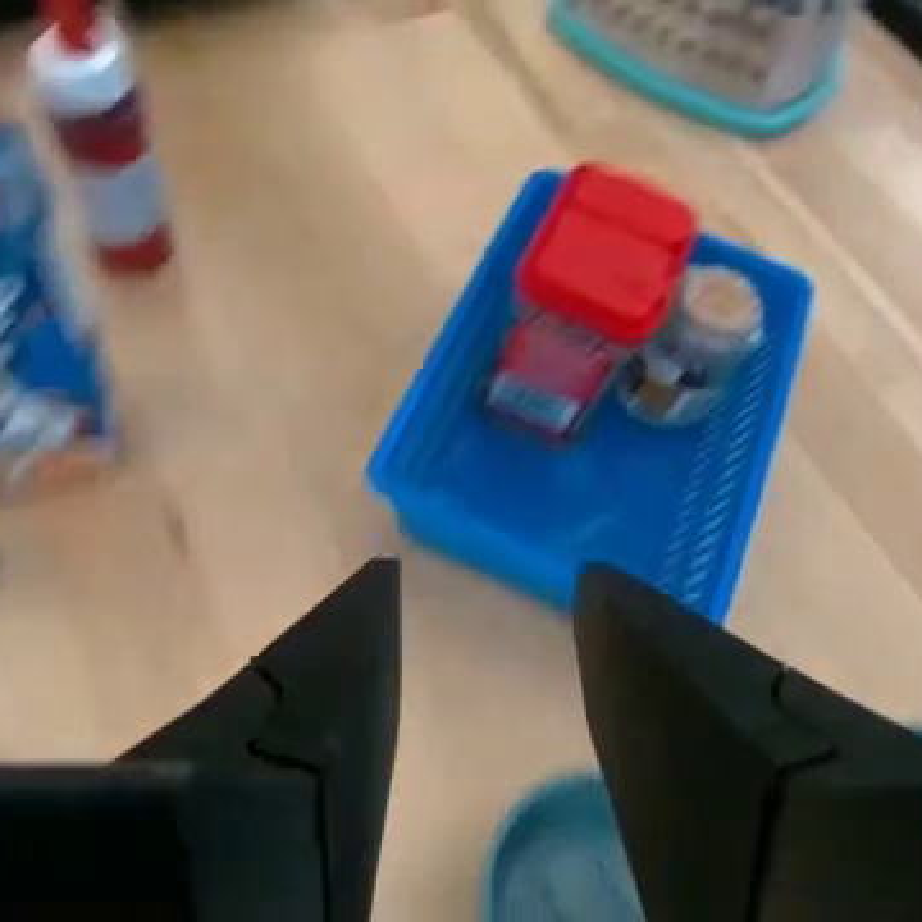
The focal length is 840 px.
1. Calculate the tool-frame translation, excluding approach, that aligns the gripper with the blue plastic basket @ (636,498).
7 centimeters to the right and 7 centimeters down
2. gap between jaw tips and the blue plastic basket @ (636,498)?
approx 22 centimeters
